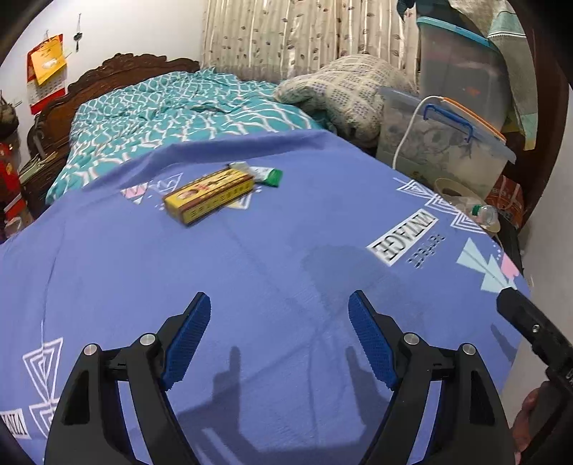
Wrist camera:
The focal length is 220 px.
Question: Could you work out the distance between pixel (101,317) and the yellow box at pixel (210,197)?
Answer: Approximately 0.191 meters.

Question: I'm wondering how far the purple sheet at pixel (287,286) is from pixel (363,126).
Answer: Approximately 0.618 meters.

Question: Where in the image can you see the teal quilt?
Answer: (179,111)

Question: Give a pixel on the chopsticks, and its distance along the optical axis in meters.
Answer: Not found.

